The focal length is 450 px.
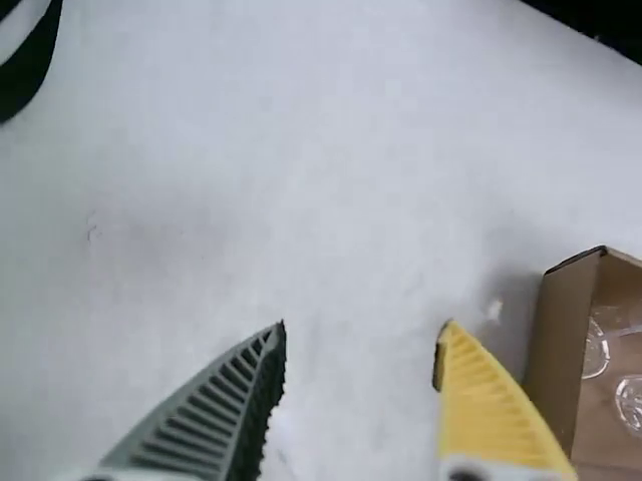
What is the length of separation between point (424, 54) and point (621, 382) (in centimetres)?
25.5

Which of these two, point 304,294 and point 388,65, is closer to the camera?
point 304,294

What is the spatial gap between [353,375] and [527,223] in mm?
156

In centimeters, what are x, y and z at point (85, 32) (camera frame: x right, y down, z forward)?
(-14.9, -13.2, 28.7)

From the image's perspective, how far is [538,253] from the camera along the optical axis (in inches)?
11.57

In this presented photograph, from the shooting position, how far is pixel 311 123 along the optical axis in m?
0.297

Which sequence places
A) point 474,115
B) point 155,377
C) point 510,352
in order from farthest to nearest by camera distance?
point 474,115 > point 510,352 > point 155,377

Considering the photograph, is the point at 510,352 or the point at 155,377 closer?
the point at 155,377

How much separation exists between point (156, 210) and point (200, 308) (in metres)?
0.061

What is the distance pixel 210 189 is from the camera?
0.872 feet

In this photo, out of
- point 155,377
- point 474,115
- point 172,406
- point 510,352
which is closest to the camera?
point 172,406

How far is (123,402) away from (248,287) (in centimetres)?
8.1

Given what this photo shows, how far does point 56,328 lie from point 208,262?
0.258 ft

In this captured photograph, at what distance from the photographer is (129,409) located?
0.216 meters

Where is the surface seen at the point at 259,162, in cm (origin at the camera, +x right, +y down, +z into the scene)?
(-3.8, -4.9, 27.9)

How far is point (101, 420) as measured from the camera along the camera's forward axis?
0.696 feet

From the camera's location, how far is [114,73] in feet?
0.921

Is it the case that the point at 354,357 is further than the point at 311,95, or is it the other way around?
the point at 311,95

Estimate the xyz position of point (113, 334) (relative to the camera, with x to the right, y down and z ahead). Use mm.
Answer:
(-103, 46, 227)

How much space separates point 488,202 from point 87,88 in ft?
0.855

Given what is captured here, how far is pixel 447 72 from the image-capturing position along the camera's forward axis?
0.336 meters

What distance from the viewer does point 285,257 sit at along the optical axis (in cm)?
25.9

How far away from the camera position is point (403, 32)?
34.4 cm
